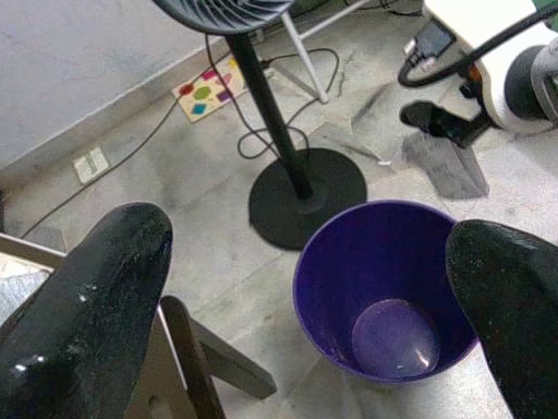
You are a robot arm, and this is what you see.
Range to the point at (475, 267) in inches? 3.6
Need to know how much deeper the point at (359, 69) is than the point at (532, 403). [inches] 46.5
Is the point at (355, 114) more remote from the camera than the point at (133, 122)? no
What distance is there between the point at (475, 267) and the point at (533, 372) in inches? 1.0
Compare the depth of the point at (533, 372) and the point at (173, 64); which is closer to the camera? point at (533, 372)
